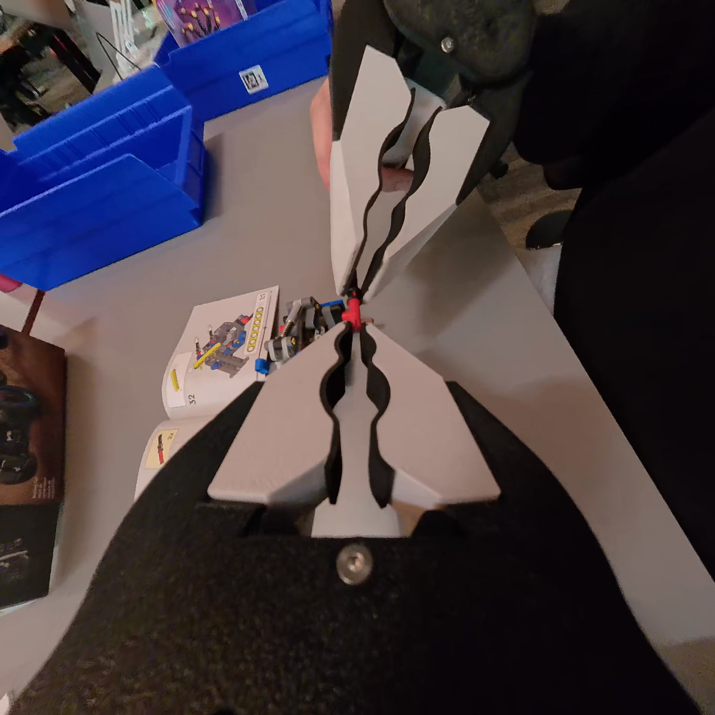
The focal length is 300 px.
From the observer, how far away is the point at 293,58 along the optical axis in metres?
0.51

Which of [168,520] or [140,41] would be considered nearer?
[168,520]

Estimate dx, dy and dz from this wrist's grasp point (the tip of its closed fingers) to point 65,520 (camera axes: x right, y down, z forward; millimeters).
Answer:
(-259, 159, 114)

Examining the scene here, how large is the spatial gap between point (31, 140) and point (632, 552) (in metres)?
0.80

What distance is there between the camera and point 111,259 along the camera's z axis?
0.41m

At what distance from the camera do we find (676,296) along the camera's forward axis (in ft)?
0.53

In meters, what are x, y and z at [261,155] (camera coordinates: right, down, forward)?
(-0.138, -0.290, 0.430)

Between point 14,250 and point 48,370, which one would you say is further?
point 14,250

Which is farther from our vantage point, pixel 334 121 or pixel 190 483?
pixel 334 121

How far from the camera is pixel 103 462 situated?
281mm

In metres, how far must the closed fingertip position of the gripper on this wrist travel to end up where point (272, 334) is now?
0.16

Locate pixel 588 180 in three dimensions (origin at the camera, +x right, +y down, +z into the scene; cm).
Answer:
(22.7, -17.3, 29.4)

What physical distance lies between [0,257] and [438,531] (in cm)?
57.6

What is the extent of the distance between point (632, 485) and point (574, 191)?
4.425 feet

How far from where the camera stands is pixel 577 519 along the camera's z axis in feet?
0.20

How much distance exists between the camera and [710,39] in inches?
7.31

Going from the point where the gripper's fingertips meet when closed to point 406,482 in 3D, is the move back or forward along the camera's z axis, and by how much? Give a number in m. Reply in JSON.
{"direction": "back", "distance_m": 0.085}

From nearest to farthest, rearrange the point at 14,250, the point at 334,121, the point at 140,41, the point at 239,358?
the point at 334,121 < the point at 239,358 < the point at 14,250 < the point at 140,41

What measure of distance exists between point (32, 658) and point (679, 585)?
425 mm

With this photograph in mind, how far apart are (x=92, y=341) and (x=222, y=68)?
506 mm

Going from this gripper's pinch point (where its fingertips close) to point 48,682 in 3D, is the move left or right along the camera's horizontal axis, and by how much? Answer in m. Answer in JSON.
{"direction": "left", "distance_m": 0.042}

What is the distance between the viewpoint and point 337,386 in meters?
0.11

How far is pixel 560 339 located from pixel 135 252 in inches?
19.92

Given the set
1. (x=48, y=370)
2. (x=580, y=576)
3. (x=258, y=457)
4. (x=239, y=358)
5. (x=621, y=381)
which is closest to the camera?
(x=580, y=576)

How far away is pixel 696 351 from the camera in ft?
0.49

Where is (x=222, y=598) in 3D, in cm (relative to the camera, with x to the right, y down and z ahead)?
(-2.1, 3.7, 4.6)

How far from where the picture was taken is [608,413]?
7.44 inches
